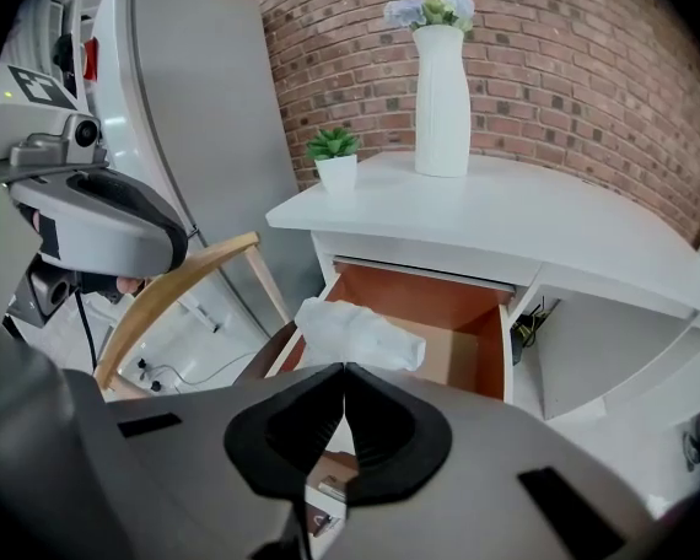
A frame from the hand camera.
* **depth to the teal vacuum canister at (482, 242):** Not in this picture.
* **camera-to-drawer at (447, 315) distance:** 312 mm.
